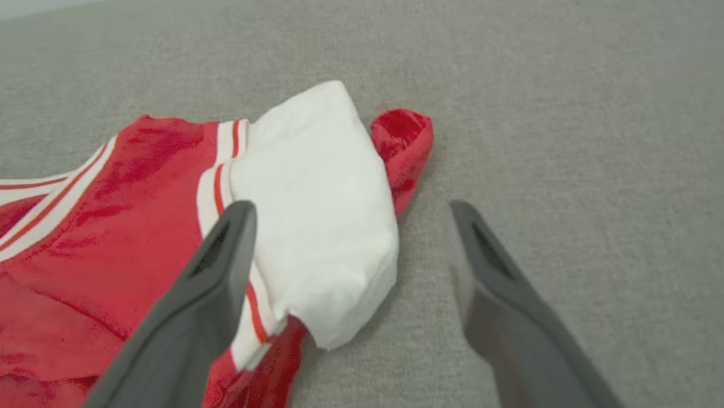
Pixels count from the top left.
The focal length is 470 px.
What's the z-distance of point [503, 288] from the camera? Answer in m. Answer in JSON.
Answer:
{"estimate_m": 0.083}
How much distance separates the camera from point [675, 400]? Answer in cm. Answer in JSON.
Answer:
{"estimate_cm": 18.3}
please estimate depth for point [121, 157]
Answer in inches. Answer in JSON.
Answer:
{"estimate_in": 9.8}
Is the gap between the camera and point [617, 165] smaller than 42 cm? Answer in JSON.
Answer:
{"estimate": true}
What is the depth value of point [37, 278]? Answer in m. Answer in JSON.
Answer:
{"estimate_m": 0.199}
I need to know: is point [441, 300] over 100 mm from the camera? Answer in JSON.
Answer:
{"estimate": true}
